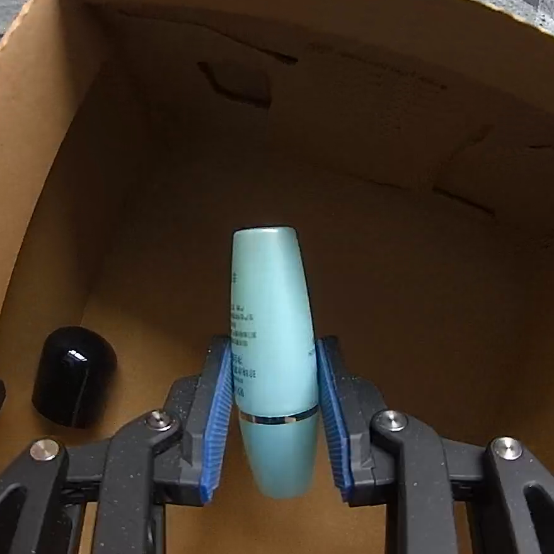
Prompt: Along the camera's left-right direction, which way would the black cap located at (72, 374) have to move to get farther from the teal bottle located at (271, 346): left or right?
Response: Left

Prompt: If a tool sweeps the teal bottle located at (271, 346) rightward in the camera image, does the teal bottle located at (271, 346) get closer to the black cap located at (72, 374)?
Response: No

